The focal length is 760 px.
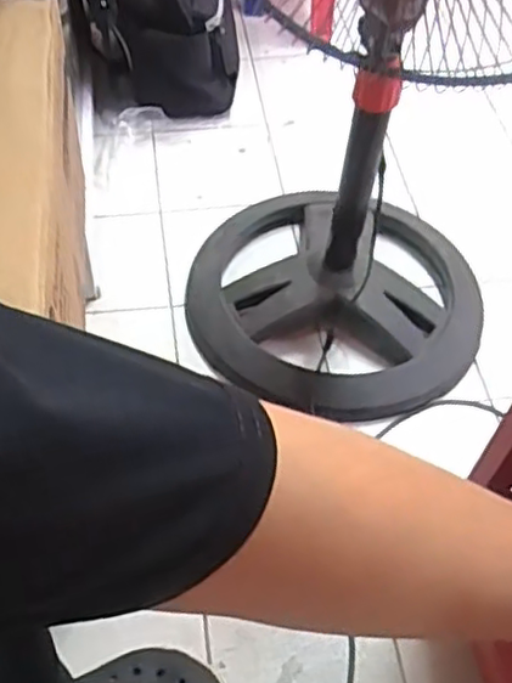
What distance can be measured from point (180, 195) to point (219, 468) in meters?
1.09

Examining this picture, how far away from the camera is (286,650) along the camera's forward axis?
0.82 metres

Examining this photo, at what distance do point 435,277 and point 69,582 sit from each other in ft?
3.22

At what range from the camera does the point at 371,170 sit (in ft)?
3.17

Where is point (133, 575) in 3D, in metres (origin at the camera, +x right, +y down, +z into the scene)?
(-0.036, 0.068, 0.219)

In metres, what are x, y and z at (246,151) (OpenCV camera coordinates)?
(-0.021, -0.326, 1.329)

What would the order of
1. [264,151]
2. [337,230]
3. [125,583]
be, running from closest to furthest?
[125,583], [337,230], [264,151]

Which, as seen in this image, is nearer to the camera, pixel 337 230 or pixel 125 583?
pixel 125 583

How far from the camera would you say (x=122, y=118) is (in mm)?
1278

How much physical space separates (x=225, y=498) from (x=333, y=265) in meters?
0.85

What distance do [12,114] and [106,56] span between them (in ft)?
2.87

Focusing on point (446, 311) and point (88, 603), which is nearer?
point (88, 603)

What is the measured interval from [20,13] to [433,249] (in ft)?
2.22

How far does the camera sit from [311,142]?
4.588ft

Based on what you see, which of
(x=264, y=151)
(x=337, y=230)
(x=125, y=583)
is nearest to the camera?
(x=125, y=583)

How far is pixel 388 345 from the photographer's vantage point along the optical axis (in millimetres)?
1039

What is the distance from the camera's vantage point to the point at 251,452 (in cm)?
22.3

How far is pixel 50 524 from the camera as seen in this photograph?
0.19 meters

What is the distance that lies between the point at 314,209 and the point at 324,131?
281mm

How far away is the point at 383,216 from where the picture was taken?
1.09m

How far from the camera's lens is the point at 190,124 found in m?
1.37

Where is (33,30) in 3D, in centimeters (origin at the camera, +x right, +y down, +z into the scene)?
(-19.8, -27.4, 66.6)

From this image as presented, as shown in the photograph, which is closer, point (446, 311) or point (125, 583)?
point (125, 583)
